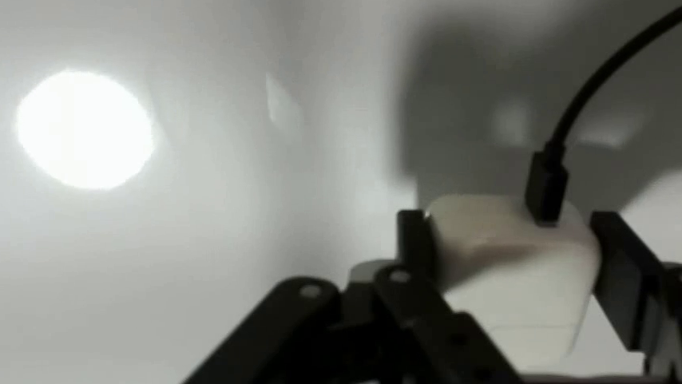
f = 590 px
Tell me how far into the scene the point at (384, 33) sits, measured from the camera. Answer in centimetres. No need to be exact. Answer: 16 cm
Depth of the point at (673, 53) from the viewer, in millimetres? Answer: 157 mm
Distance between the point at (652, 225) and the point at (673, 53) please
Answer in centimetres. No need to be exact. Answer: 6 cm
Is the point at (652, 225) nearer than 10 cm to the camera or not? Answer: no
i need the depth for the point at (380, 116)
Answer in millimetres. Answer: 166 mm
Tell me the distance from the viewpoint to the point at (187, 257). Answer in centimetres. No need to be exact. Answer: 19 cm
